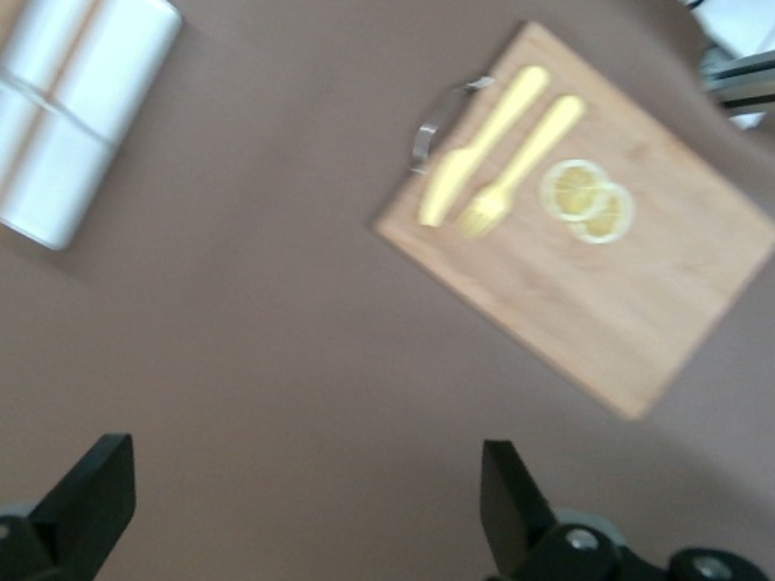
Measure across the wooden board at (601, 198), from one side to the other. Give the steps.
Actual size ≈ 24.2 cm
Edges: (502, 326), (659, 125)
Apparent size = sqrt((659 - 502)^2 + (326 - 125)^2) = 255 px
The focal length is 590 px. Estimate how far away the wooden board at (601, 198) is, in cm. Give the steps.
Depth = focal length * actual size / apparent size = 590 * 24.2 / 255 = 56.0 cm
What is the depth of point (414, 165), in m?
0.545
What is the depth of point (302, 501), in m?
0.584
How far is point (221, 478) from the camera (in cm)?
57.4
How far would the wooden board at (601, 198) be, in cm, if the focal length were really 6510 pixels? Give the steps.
Depth = focal length * actual size / apparent size = 6510 * 24.2 / 255 = 617.8 cm
